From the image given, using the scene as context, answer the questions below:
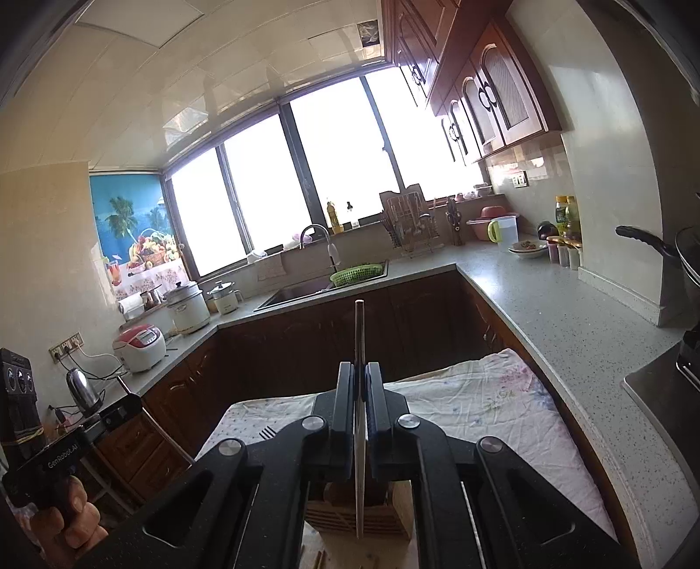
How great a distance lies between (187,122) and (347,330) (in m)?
1.99

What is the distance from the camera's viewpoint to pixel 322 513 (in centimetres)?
25.1

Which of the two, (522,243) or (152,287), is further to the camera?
(152,287)

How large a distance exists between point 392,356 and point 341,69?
207.6cm

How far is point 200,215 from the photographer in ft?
6.86

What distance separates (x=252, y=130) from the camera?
1805mm

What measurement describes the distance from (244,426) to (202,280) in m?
2.06

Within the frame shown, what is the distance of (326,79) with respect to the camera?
1558mm

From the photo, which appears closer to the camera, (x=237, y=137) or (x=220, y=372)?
(x=220, y=372)

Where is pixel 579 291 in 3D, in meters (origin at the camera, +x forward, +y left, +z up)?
(0.569, -0.633, 0.024)

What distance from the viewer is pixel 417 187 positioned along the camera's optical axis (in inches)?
63.47

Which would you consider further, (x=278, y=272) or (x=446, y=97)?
(x=278, y=272)

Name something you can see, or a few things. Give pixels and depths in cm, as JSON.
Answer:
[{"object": "rice cooker", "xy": [140, 346], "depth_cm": 100.8}]

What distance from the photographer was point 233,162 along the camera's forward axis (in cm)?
191.8

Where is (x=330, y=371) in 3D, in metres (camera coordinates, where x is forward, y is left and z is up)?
(1.521, 0.144, -0.415)

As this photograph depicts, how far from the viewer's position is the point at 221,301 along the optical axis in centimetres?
172.0

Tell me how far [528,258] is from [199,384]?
173.2 cm

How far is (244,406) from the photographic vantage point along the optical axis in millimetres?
679
